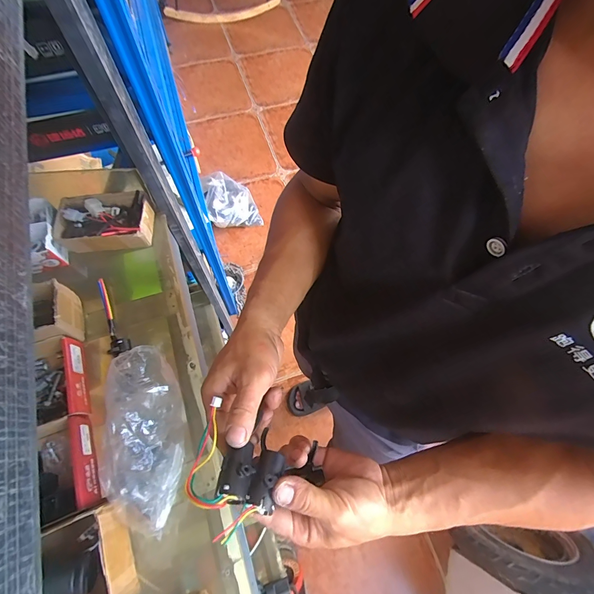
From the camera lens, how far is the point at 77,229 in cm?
50.9

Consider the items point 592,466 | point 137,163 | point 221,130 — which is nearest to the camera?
point 592,466

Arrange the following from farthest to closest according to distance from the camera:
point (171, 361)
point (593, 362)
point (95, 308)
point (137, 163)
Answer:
point (171, 361) > point (95, 308) > point (137, 163) > point (593, 362)

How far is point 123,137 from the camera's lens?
41.5 cm

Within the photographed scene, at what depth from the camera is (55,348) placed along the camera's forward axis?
461 millimetres

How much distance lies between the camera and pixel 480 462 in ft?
0.981

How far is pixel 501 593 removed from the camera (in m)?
0.790

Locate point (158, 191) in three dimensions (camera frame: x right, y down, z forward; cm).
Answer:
(-22.1, -16.9, 51.1)

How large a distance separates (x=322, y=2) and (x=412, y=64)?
276.3 cm

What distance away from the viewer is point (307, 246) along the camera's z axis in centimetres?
37.6

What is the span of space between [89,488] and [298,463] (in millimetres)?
276

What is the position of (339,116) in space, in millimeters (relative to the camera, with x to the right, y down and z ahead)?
(32, -136, 239)

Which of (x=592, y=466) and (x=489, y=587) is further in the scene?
(x=489, y=587)

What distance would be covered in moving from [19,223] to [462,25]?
9.31 inches

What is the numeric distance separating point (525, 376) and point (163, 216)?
21.73 inches

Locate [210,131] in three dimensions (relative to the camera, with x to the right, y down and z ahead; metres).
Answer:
(-0.439, -0.841, 1.607)

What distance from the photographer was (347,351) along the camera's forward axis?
37.0 cm

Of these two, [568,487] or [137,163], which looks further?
[137,163]

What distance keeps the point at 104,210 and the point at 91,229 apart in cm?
3.9

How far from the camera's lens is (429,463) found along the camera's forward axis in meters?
0.311

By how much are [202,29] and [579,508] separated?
2.481m

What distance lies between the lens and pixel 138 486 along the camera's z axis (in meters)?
0.401

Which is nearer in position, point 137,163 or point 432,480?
point 432,480
